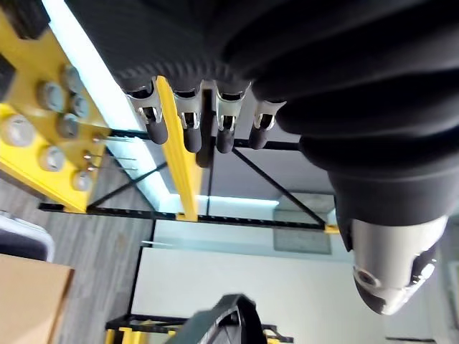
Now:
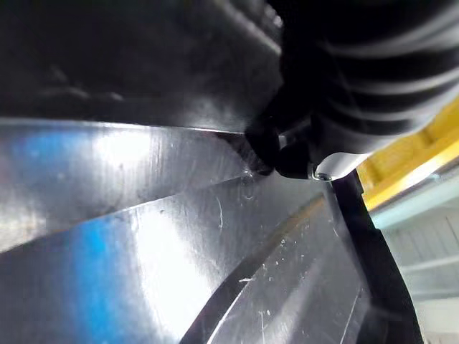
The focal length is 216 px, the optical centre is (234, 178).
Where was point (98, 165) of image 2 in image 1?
out of view
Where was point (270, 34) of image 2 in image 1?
moved
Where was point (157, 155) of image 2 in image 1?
out of view
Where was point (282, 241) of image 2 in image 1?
out of view
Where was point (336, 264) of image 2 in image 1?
out of view
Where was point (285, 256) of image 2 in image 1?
out of view
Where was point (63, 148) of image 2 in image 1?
out of view
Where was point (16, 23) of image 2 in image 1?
on the gripper
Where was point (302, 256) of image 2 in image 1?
out of view
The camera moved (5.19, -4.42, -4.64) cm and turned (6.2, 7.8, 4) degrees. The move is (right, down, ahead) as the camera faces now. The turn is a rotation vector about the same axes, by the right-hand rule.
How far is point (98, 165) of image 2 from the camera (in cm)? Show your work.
In image 1: out of view, so can't triangulate
Depth ≈ 6.8 cm
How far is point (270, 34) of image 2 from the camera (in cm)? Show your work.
In image 1: it moved, so can't triangulate
Depth ≈ 6.5 cm
